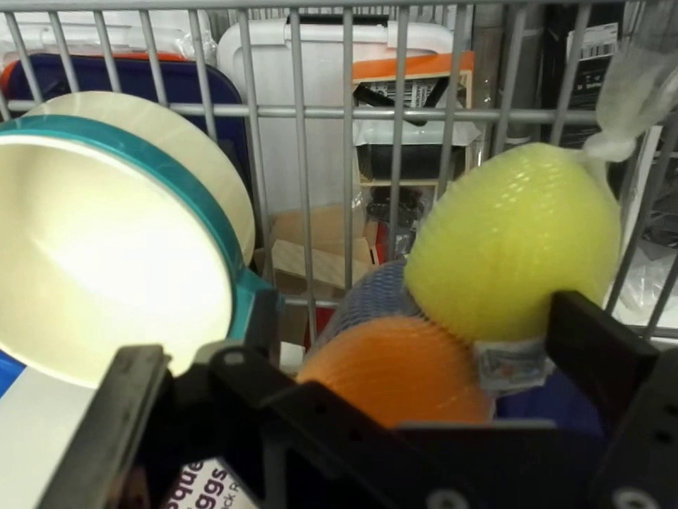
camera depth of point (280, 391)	9.8 cm
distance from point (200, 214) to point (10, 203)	9.3 cm
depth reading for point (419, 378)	15.3 cm
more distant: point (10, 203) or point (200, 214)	point (10, 203)
